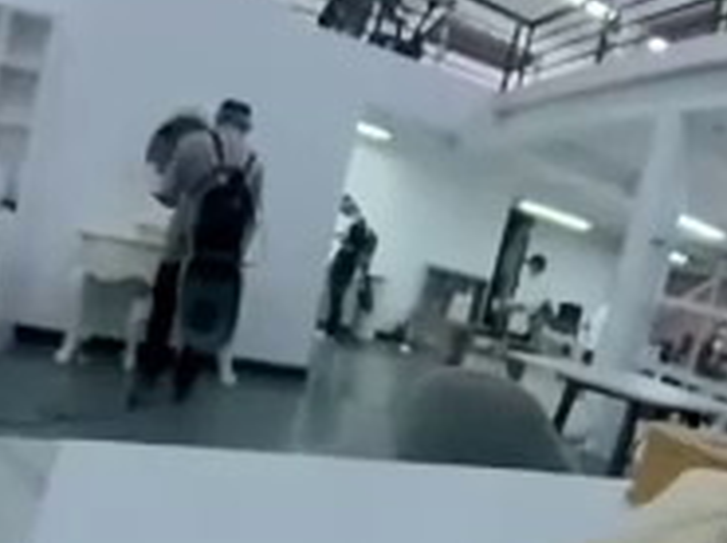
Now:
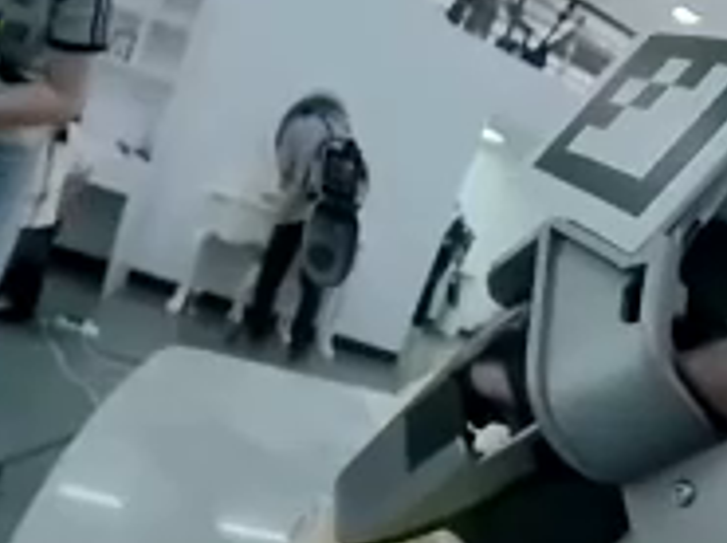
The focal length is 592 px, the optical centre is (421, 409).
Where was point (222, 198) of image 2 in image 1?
[91, 237]
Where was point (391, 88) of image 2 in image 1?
[256, 98]
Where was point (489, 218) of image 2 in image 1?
[388, 216]
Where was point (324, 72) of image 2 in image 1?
[185, 92]
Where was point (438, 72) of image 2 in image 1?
[308, 75]
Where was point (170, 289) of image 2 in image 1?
[57, 339]
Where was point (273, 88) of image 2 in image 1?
[134, 117]
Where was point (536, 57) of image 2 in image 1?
[410, 47]
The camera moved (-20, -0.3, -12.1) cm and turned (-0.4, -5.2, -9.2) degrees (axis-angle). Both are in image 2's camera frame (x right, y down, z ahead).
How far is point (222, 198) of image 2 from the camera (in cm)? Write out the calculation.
In image 1: (91, 237)
Lens distortion: too large to triangulate
Depth by eye ≈ 320.5 cm
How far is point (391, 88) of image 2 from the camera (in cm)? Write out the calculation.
In image 1: (256, 98)
Lens distortion: too large to triangulate
Depth by eye ≈ 362.7 cm
